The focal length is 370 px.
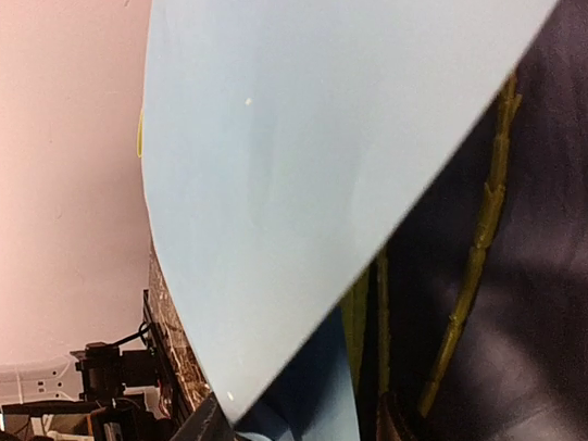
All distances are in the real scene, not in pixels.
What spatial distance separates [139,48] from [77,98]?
5.94 inches

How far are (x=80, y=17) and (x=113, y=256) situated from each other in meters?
0.473

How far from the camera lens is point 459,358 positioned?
0.394 ft

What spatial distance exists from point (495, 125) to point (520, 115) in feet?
0.033

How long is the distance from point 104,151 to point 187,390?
458 millimetres

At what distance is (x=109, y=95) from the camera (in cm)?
61.5

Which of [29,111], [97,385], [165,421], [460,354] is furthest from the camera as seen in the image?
[29,111]

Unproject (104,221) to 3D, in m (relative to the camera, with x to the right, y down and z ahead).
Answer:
(-0.370, 0.001, 0.665)

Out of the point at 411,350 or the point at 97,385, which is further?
the point at 97,385

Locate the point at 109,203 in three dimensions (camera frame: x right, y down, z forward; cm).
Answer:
(-35.9, -3.2, 66.3)

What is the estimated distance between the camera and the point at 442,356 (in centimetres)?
12.5

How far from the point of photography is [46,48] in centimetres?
53.1

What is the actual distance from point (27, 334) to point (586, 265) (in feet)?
2.863

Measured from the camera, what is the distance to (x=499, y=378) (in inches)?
4.14

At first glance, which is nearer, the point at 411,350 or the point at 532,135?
the point at 532,135

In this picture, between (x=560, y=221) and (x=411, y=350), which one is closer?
(x=560, y=221)

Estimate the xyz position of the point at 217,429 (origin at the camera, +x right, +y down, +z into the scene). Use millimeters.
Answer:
(-19, 51, 79)

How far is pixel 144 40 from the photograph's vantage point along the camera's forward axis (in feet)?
2.032

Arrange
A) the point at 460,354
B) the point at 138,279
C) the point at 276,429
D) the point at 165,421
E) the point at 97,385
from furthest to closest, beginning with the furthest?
the point at 138,279 → the point at 97,385 → the point at 165,421 → the point at 276,429 → the point at 460,354

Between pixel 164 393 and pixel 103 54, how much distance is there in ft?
1.973

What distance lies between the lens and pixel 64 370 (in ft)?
1.431

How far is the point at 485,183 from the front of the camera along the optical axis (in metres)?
0.115

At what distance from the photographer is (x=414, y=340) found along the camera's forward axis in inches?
5.46
